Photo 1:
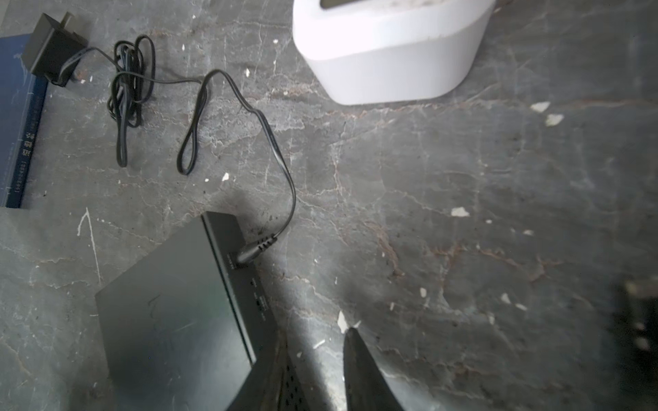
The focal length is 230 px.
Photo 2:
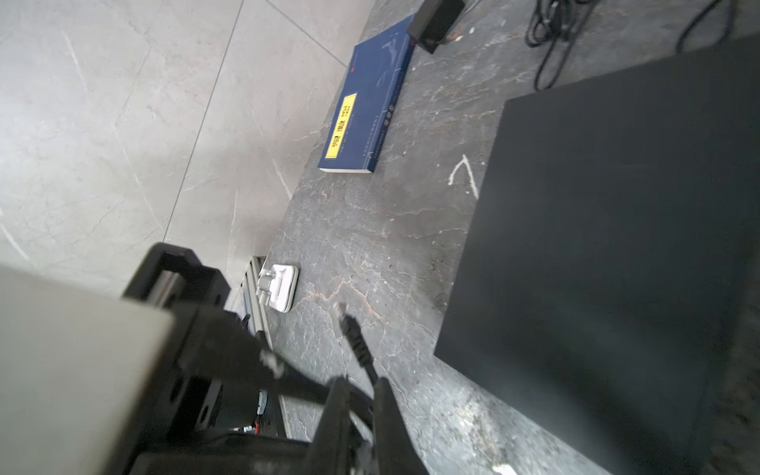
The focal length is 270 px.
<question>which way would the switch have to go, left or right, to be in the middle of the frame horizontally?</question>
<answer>left</answer>
